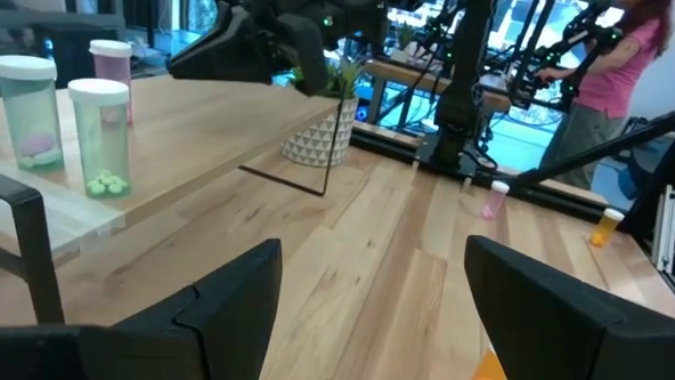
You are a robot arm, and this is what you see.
- Need depth of point (406, 352) from the camera.
- 34.4 cm.
- Who's farther from the camera here, point (454, 196) or point (600, 301)?
- Farther: point (454, 196)
- Distance from point (46, 39) to point (146, 126)?
- Roughly 318.3 cm in a straight line.
